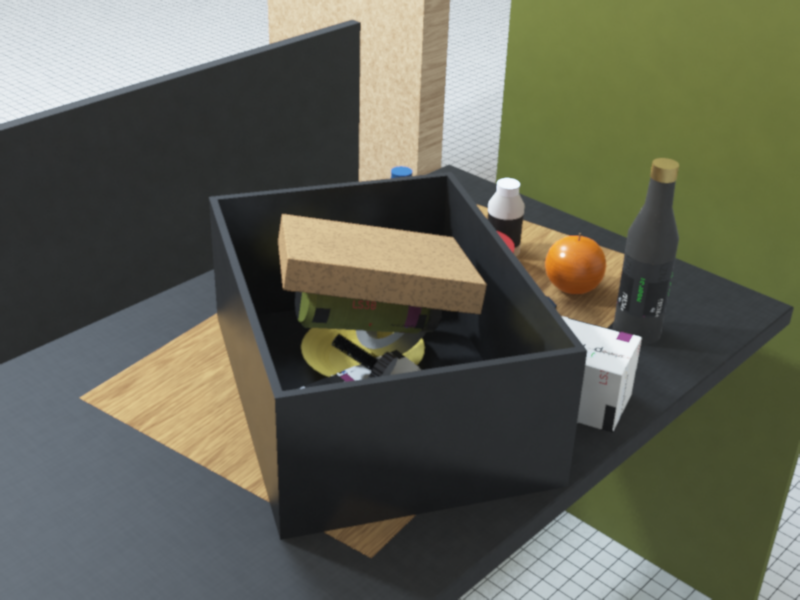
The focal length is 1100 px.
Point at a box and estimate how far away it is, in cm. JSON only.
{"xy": [377, 265], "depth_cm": 110.3}
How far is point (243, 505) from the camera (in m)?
1.095
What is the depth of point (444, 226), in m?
1.393
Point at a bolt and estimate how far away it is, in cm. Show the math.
Pixel: (365, 357)
Edges: (336, 348), (392, 370)
Size in the image = √((392 - 336)² + (370 - 348)²) = 60 px
Real size ≈ 6.5 cm
Depth = focal length · real size / size in the image = 1100 · 6.5 / 60 = 119.2 cm
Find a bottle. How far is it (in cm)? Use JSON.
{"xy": [507, 211], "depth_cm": 148.8}
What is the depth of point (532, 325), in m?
1.146
